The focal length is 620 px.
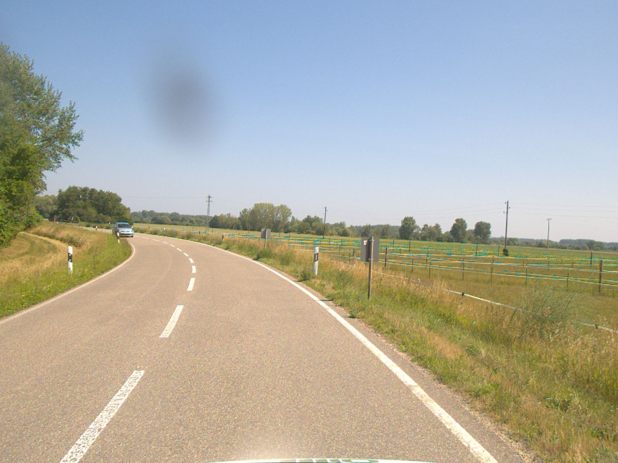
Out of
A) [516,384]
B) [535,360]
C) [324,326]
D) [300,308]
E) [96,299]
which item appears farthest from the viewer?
[96,299]

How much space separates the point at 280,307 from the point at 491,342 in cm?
411

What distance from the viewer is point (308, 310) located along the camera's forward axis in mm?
11871

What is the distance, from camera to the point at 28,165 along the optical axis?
42724mm

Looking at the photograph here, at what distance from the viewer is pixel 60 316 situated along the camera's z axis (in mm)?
10935

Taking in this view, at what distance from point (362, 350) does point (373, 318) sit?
2483 millimetres

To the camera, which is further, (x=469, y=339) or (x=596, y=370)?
(x=469, y=339)

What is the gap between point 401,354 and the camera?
7739 mm

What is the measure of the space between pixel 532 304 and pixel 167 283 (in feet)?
34.5

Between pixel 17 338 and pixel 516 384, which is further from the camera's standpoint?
pixel 17 338

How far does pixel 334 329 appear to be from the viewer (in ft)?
31.2

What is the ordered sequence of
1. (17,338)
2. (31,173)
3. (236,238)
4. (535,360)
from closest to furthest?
(535,360) → (17,338) → (31,173) → (236,238)

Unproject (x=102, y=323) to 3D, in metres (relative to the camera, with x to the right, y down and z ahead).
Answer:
(-3.35, 1.43, 10.04)

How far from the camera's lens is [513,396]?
216 inches

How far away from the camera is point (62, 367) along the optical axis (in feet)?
22.7

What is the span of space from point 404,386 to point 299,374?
117cm

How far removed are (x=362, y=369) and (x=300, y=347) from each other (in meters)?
1.55

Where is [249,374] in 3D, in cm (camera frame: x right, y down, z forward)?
(-64, 147, 672)

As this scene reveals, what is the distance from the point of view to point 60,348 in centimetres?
807

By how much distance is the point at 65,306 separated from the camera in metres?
12.4

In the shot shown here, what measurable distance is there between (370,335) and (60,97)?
51.9 meters

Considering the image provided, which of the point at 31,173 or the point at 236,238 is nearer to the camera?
the point at 31,173

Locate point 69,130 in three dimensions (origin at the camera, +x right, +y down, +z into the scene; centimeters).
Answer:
(-1915, -770, 4942)
